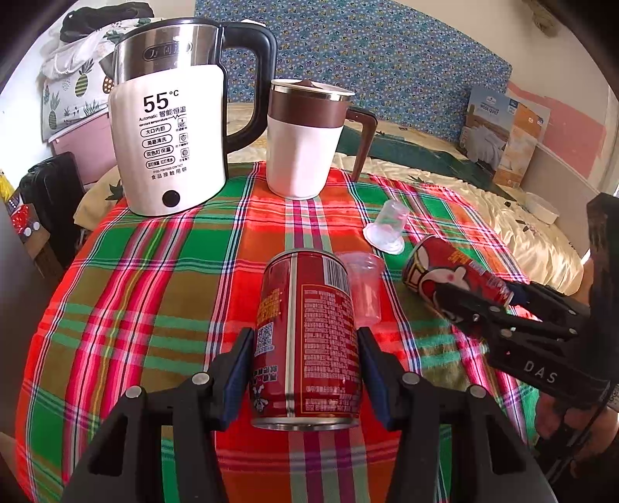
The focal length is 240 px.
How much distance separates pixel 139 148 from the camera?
0.167 meters

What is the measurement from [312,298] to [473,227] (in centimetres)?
33.4

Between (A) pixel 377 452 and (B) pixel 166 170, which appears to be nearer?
(A) pixel 377 452

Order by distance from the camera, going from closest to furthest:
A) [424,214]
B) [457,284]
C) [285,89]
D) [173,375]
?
[173,375] < [457,284] < [285,89] < [424,214]

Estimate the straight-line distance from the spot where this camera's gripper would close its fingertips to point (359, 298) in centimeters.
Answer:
4.0

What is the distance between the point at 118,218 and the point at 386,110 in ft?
4.610

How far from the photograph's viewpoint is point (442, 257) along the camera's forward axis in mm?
156

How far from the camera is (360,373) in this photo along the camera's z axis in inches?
3.69

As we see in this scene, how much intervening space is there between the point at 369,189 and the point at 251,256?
204mm

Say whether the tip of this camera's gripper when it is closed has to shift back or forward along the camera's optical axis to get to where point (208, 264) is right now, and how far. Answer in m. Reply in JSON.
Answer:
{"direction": "forward", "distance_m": 0.054}

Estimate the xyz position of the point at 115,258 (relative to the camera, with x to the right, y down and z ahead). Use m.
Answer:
(-0.182, -0.011, 0.173)

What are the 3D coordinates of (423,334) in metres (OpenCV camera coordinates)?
(0.090, 0.049, 0.164)

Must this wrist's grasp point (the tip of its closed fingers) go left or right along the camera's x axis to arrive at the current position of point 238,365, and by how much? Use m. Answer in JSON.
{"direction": "left", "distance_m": 0.027}

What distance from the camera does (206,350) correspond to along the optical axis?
0.447 feet

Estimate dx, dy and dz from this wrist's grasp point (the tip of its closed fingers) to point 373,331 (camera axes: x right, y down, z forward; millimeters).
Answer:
(48, 8, 31)

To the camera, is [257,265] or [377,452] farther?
[257,265]

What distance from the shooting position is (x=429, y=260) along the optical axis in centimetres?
16.0

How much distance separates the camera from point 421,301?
0.187m

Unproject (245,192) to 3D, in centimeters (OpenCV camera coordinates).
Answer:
(-7.3, -9.3, 26.8)

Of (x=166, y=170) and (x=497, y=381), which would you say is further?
(x=166, y=170)

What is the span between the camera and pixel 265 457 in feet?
0.321

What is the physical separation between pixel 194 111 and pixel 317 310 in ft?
0.717

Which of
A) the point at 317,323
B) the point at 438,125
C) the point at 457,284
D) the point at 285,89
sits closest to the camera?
the point at 317,323

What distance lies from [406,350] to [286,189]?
0.211 meters

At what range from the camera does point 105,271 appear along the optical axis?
16.1 centimetres

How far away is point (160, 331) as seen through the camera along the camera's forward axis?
0.138 meters

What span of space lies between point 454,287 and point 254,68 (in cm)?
140.7
